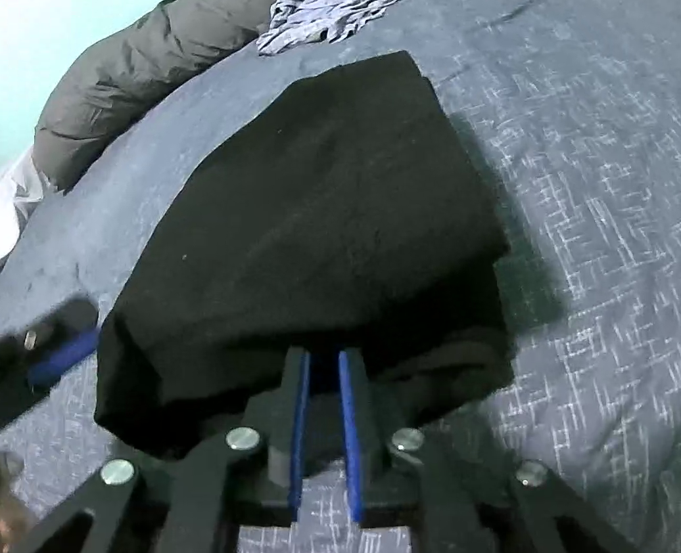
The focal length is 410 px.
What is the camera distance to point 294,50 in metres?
0.56

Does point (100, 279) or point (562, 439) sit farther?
point (100, 279)

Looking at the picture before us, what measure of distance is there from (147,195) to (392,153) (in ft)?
1.43

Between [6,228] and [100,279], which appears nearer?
[100,279]

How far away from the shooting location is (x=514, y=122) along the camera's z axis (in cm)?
24.6

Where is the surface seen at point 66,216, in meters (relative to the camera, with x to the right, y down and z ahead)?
(-0.585, -0.123, 0.705)

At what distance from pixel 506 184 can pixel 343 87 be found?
4.59 inches

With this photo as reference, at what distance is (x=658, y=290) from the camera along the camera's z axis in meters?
0.14

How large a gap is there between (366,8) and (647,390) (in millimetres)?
598

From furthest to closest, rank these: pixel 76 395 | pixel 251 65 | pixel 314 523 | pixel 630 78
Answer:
pixel 251 65 > pixel 76 395 > pixel 630 78 > pixel 314 523

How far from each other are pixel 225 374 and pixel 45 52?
1.48 metres

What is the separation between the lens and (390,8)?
0.49 metres

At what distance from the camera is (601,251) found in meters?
0.17

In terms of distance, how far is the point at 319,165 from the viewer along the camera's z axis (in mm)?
195

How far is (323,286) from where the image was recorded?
0.477ft

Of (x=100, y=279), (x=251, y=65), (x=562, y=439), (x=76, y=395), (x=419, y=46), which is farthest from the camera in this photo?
(x=251, y=65)

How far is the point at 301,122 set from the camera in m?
0.23

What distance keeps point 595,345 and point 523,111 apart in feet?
0.58

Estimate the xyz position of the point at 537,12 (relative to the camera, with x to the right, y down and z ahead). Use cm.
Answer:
(20.9, -27.0, 31.4)

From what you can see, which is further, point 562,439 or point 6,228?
point 6,228

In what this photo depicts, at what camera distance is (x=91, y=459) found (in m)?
0.27

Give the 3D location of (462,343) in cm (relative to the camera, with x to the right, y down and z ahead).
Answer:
(5.0, 2.8, 15.8)

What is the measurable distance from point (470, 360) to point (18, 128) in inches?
71.36
